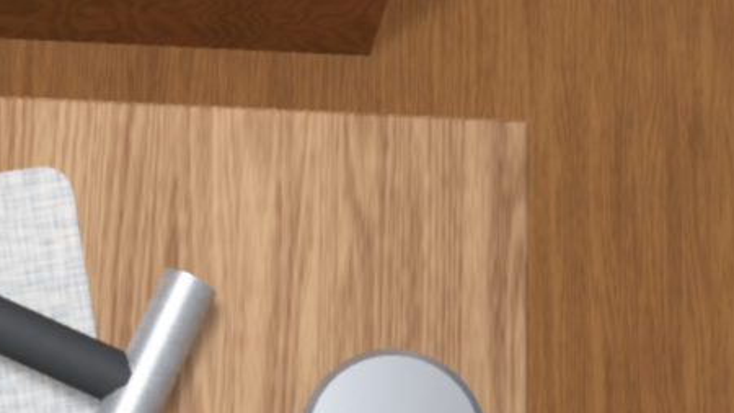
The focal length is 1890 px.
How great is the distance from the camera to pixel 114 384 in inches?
33.22

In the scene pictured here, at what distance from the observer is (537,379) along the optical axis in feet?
5.85

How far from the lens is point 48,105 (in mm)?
899

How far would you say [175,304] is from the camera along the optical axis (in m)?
0.85

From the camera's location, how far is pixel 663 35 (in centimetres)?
188.3

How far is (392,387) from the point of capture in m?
0.85

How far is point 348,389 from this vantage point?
84.4cm

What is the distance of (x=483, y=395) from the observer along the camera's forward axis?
0.89 metres

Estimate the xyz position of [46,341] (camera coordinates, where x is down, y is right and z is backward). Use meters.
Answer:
(0.061, -0.145, -0.844)

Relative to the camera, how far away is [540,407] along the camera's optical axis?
5.827ft

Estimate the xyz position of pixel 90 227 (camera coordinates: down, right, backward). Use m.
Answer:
(0.010, -0.131, -0.886)
